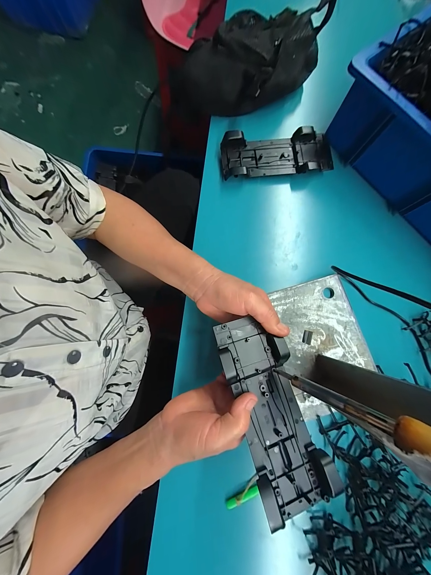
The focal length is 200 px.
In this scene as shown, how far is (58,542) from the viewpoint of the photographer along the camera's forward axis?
20.0 cm

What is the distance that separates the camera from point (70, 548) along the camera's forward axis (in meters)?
0.203

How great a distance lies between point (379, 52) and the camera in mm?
281

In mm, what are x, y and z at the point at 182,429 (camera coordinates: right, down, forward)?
(-35, 149, 204)

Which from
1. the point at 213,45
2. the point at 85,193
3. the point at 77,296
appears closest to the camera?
the point at 77,296

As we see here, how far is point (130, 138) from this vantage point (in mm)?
1216

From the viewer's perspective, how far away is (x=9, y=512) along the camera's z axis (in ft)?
0.478

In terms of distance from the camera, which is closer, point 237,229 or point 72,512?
point 72,512

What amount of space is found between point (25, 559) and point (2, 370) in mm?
213

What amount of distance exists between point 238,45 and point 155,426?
551 mm

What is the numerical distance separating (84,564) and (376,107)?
1.447m

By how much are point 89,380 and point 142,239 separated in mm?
179

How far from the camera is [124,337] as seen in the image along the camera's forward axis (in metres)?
0.280

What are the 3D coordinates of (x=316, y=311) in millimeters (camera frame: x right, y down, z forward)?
(164, 39, 318)

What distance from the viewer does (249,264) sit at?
0.337 meters

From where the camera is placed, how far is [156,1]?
0.654m

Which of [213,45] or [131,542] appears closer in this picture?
[213,45]

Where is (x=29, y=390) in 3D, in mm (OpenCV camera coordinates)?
(-156, 86, 164)

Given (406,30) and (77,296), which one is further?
(406,30)

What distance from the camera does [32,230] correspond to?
0.589ft

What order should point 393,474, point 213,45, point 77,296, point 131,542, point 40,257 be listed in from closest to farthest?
point 40,257, point 77,296, point 393,474, point 213,45, point 131,542

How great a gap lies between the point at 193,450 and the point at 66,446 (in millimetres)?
116

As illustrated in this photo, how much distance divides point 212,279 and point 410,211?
367 mm
